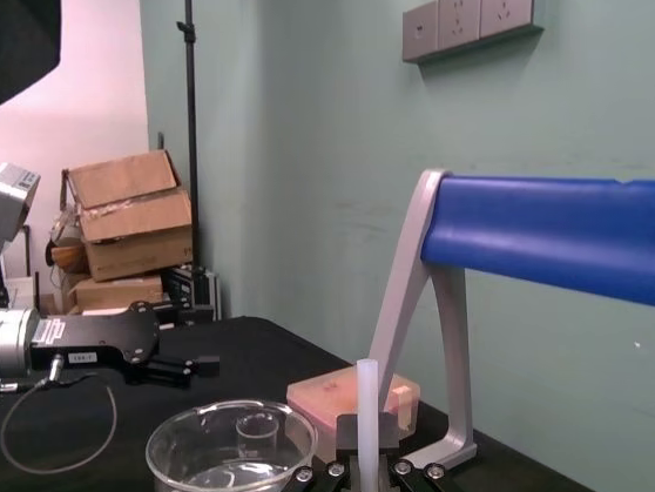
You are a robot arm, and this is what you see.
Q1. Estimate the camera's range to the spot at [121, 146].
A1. 241.6 cm.

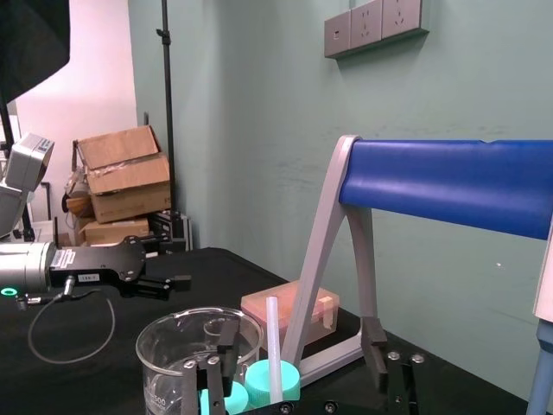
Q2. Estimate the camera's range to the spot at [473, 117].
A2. 61.5 cm.

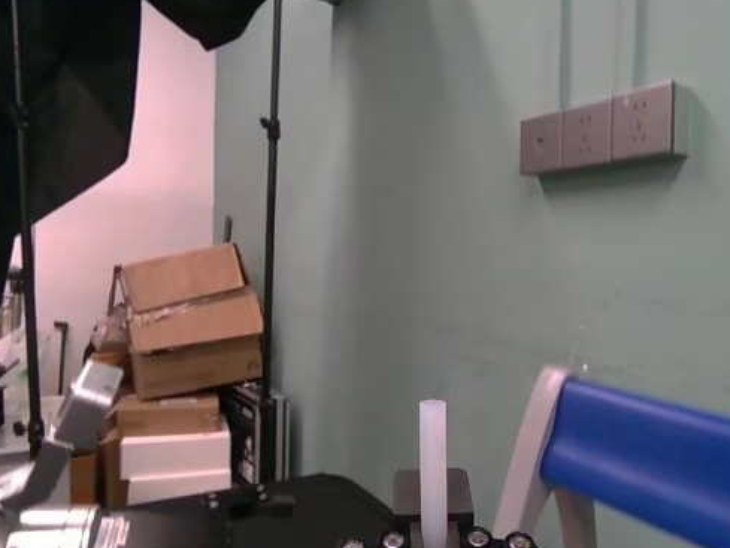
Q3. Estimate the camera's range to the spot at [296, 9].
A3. 178.6 cm.

